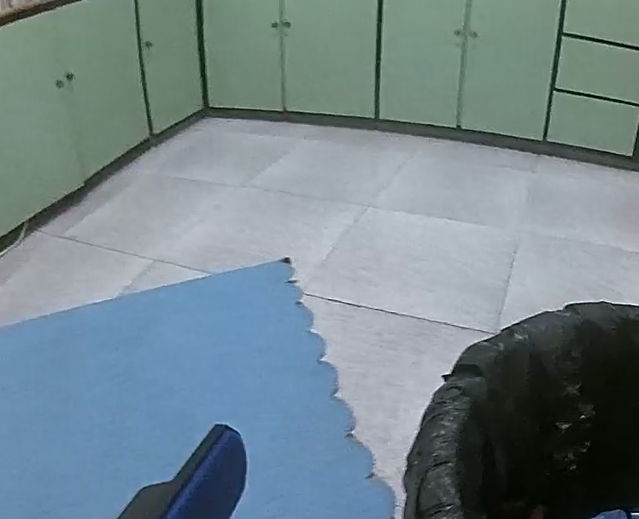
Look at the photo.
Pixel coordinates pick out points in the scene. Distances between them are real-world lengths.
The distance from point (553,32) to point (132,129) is 1.7 m.
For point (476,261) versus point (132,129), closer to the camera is point (476,261).
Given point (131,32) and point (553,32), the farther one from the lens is point (131,32).
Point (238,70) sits 2.4 m from the camera.
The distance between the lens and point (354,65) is 2.1 m.
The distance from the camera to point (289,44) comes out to 2.2 m.
